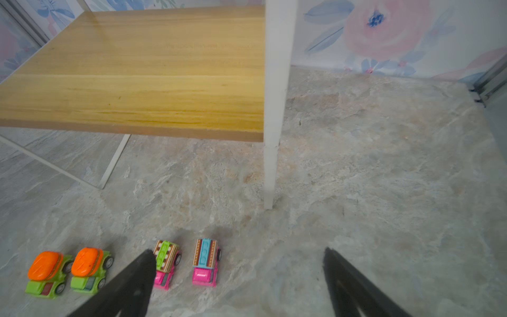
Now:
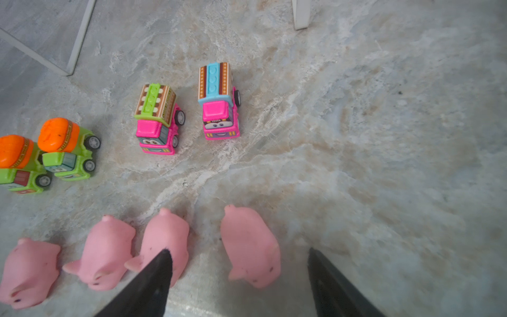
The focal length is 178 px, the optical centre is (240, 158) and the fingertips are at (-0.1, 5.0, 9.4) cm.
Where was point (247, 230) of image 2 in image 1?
out of view
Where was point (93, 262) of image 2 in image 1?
out of view
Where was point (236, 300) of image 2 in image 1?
out of view
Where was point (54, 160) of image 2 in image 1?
[80, 284]
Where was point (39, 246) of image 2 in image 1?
out of view
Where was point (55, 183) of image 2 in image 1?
[67, 291]
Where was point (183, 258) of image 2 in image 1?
out of view
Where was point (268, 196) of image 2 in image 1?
out of view
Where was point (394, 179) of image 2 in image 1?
out of view
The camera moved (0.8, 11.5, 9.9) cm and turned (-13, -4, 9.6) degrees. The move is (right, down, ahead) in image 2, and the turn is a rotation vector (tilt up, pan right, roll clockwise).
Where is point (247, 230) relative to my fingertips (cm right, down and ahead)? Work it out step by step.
Same point in image 1: out of view, so can't triangulate
Depth ≈ 10.9 cm
Right of the camera ≈ 0.5 cm
Down from the camera ≈ 4.1 cm
From the fingertips = (right, down, depth) - fingertips = (0.5, 4.1, 10.9) - (-0.1, 5.0, 9.4) = (0.6, -0.9, 1.5) cm
Between the fingers? no
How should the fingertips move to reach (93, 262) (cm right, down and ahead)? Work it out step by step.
Same point in image 1: out of view, so can't triangulate
Depth ≈ 12.4 cm
Right of the camera ≈ -10.2 cm
Down from the camera ≈ 6.9 cm
From the fingertips = (right, down, depth) - fingertips = (-10.2, 6.9, 12.4) - (-0.1, 5.0, 9.4) = (-10.1, 1.9, 3.0) cm
Between the fingers? no
